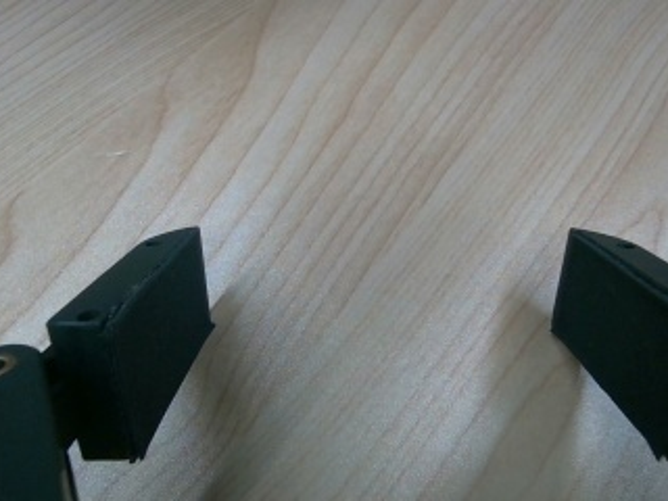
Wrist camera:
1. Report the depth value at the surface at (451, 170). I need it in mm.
Roughly 119 millimetres.
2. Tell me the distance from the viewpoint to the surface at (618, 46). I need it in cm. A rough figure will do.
Roughly 14 centimetres.
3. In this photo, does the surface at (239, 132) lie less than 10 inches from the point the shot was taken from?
Yes.
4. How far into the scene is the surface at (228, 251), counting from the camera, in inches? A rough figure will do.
Roughly 4 inches.
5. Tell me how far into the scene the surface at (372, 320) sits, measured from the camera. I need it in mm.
Roughly 102 millimetres.
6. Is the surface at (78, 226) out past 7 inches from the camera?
No.
